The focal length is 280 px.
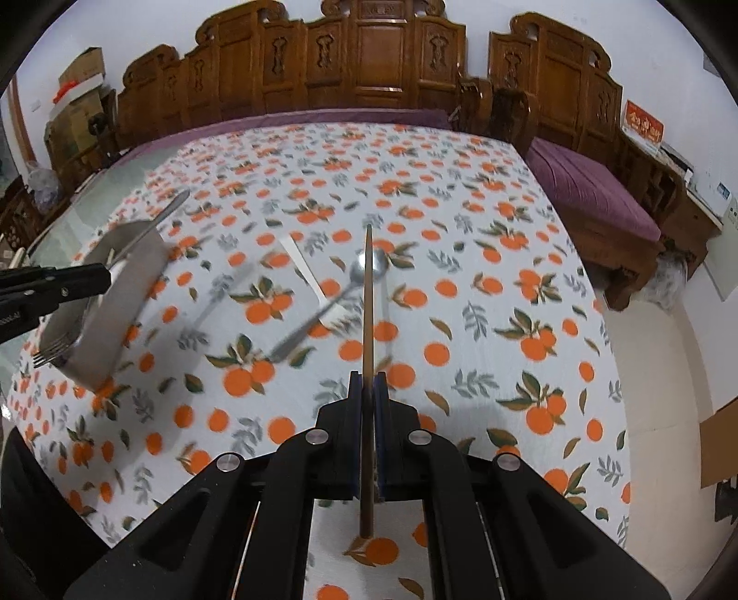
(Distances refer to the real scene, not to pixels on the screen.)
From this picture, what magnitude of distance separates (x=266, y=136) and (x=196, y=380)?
1.834ft

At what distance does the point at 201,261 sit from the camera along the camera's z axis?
287mm

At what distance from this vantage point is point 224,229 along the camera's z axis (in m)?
0.320

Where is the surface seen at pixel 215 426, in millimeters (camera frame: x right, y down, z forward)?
(-116, 88, 182)

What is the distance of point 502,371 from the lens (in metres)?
0.209

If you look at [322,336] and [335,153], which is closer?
[322,336]

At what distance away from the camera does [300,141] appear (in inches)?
19.10

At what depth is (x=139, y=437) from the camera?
6.60 inches

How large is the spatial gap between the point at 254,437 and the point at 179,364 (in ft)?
0.335

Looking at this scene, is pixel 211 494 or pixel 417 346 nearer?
pixel 211 494

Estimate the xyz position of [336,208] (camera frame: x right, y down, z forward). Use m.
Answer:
(-0.037, -0.127, 0.334)

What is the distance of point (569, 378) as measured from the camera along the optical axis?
0.658ft

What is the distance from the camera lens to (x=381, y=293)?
25.6cm

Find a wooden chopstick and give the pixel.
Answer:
(368, 351)

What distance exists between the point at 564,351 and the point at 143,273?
0.446m

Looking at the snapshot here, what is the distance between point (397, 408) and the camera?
96 mm

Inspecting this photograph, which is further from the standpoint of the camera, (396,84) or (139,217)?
(396,84)

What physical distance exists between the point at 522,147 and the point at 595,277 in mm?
630
